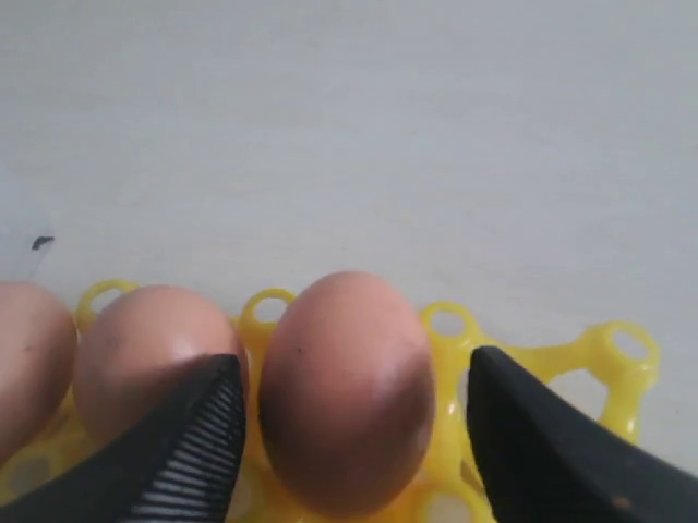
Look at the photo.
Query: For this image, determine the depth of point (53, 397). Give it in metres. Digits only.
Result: 0.14
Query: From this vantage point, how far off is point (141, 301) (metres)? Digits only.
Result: 0.13
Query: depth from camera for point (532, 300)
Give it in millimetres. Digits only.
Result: 201
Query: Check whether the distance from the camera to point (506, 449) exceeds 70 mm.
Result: Yes
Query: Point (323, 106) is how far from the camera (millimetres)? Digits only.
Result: 261
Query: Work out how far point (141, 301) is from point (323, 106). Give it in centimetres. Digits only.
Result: 16
